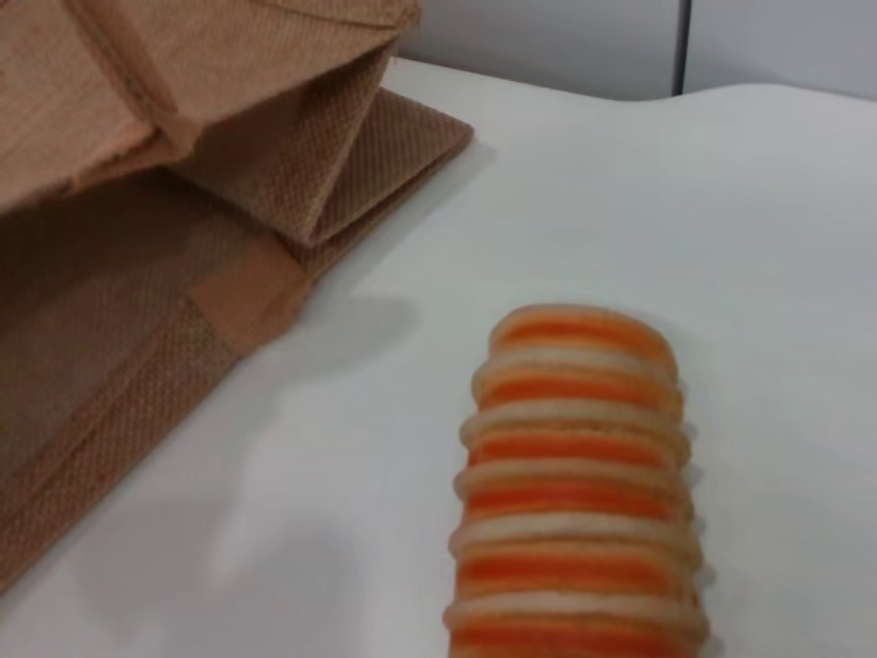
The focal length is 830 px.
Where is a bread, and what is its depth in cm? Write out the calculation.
Location: (577, 480)
Edge pixels: (456, 481), (687, 481)
Span in the image = 687 - 456 = 231 px
Physical span ≈ 6.0 cm
Depth = focal length * physical span / span in the image = 830 * 6.0 / 231 = 21.6 cm
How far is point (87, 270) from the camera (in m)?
0.313
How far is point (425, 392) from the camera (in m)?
0.267
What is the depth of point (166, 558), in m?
0.251
